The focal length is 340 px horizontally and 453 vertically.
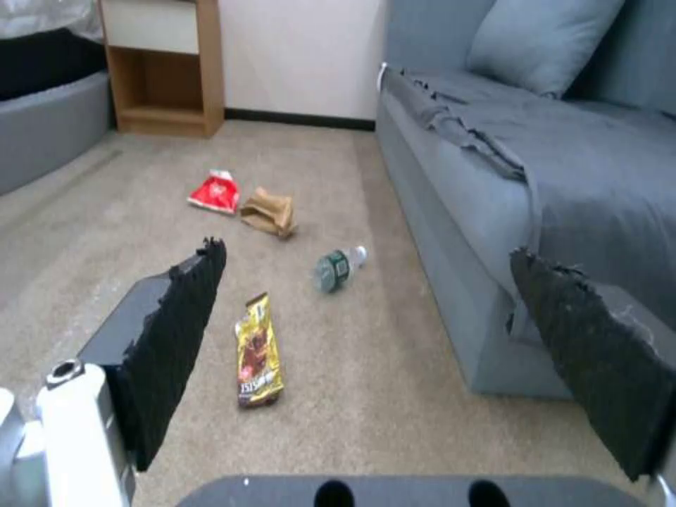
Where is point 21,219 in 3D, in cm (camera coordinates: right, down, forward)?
(-84.7, -7.0, 90.8)

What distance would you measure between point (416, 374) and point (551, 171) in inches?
13.51

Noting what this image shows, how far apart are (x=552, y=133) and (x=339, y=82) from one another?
1306 mm

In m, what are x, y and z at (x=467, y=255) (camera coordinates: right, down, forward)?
(0.236, 0.001, 0.627)

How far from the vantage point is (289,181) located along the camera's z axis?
127.8cm

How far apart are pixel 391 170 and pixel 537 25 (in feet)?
1.958

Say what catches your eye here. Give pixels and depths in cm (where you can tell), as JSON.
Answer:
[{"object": "long yellow-brown wrapper", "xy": [258, 351], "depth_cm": 63.6}, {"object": "small clear bottle", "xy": [339, 267]}, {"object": "red-white snack packet", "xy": [215, 192], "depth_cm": 105.3}]

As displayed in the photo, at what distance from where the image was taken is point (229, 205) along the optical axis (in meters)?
1.028

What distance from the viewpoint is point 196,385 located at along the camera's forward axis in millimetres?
583

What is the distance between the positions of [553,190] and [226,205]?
851mm

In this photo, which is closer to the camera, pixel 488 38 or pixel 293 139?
pixel 488 38

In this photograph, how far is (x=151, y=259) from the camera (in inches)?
32.72

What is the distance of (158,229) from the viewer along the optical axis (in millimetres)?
939

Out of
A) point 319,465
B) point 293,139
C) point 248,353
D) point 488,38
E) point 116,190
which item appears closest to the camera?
point 319,465

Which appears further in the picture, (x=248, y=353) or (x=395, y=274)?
(x=395, y=274)

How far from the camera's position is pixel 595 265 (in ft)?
1.482

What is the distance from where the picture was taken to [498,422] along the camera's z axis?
583 mm

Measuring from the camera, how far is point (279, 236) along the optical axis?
0.967 meters
